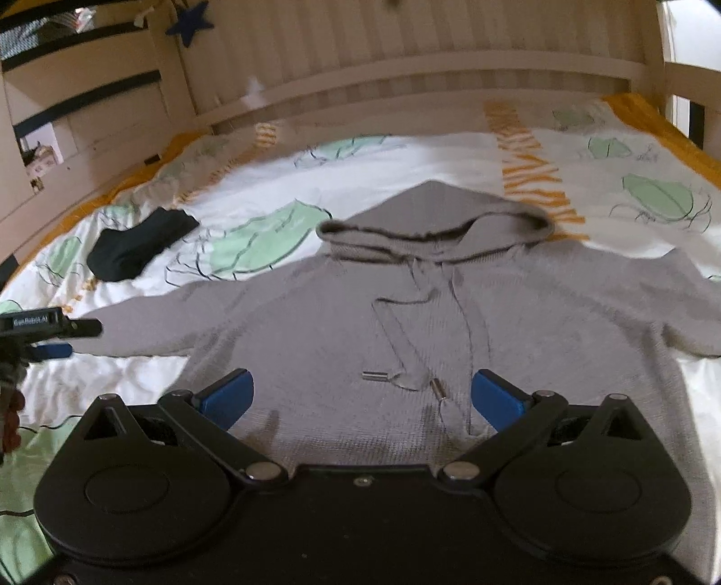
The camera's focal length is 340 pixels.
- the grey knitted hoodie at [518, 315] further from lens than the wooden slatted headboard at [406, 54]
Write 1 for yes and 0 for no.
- 0
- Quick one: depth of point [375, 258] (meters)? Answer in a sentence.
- Relative to the camera, point [375, 258] sits at a depth of 0.366 m.
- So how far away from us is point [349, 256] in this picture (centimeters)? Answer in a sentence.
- In this image, the depth of point [349, 256] is roughly 37.6 cm.
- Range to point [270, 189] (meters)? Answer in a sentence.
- Point [270, 189] has a depth from the camera of 0.685 m.
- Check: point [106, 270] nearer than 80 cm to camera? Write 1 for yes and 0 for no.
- 1
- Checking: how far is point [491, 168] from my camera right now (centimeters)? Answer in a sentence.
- The z-distance from the camera to point [491, 168] is 53.3 cm.
